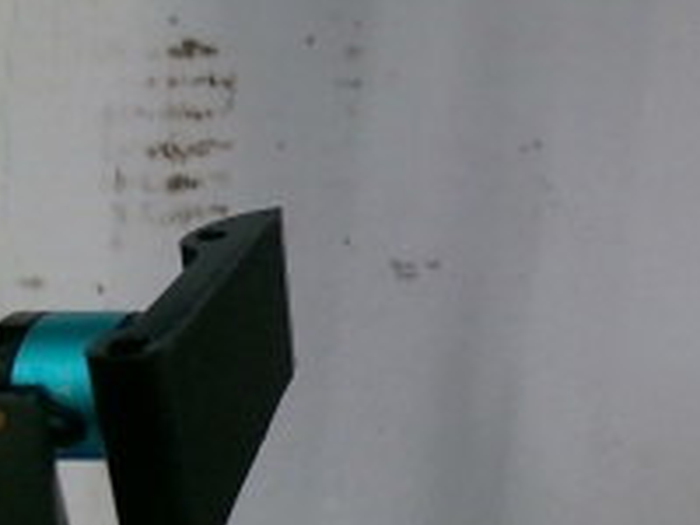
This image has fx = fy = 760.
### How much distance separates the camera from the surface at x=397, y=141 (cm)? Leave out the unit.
25.5

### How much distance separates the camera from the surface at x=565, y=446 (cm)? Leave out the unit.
24.6

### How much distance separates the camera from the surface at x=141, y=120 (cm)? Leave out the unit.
27.1

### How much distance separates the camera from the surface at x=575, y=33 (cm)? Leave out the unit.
24.4

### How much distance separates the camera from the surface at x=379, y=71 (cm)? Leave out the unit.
25.6

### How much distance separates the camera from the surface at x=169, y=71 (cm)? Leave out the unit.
26.9

